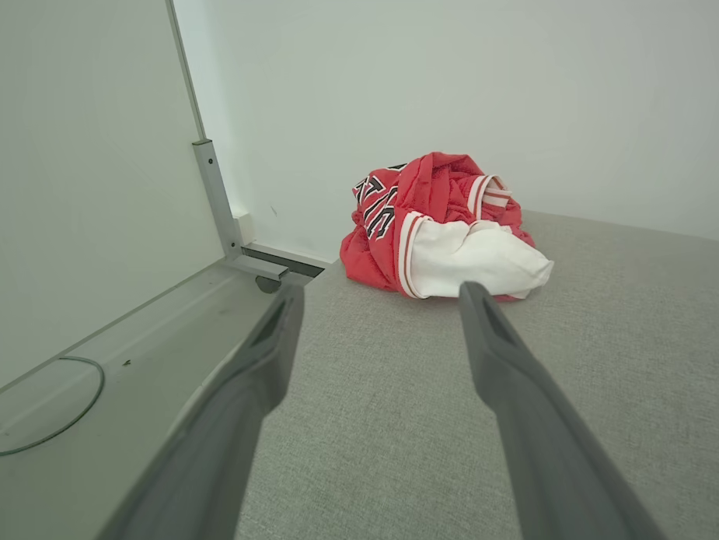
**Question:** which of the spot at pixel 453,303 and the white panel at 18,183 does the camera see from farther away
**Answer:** the white panel at 18,183

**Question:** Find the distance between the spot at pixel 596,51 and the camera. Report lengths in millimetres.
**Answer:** 530 mm

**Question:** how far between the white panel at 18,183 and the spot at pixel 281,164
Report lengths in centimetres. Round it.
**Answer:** 49 cm

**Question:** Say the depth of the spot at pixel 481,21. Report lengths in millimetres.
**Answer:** 589 mm

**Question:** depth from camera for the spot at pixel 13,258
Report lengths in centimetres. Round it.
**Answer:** 65 cm

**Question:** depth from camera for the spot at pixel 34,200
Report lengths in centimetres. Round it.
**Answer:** 65 cm

